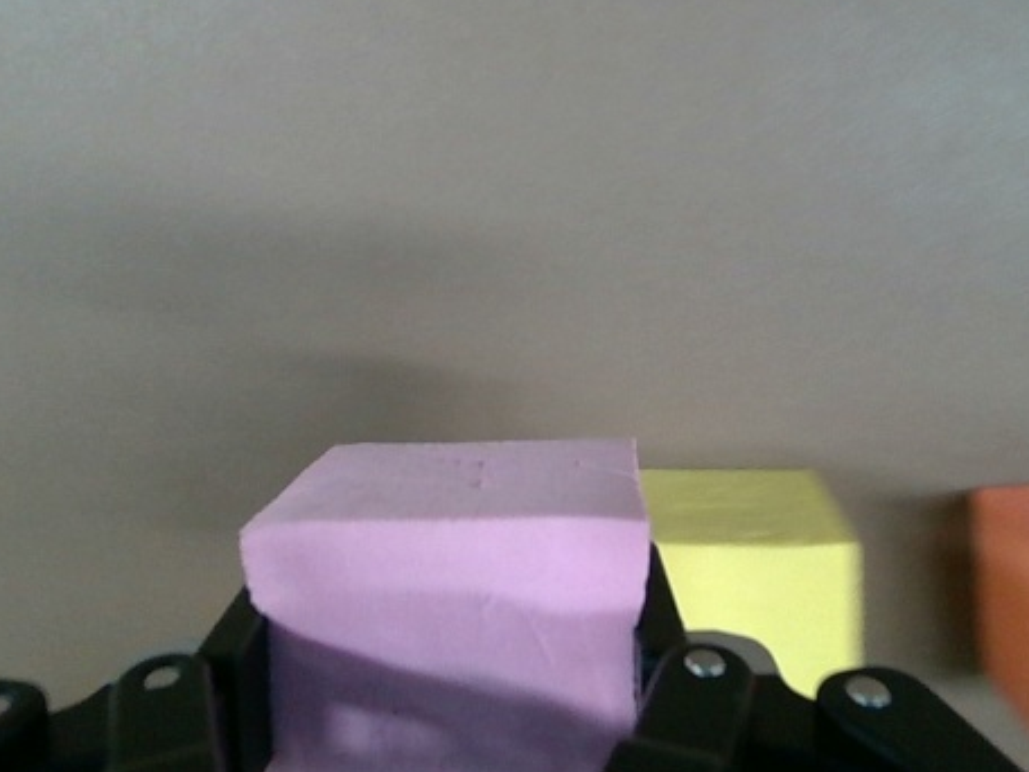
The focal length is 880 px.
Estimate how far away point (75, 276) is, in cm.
30.5
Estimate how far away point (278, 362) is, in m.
0.30
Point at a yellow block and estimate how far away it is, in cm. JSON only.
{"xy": [757, 542], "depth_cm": 22.6}
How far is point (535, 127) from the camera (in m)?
0.28
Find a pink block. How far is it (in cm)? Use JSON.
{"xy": [452, 588], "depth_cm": 12.3}
